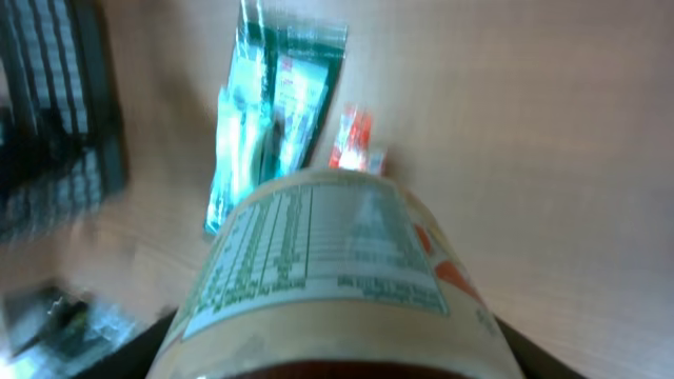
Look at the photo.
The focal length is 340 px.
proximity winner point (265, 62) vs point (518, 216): point (518, 216)
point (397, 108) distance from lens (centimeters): 33.1
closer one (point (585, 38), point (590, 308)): point (585, 38)
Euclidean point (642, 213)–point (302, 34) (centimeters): 33.9
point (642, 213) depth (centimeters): 25.8
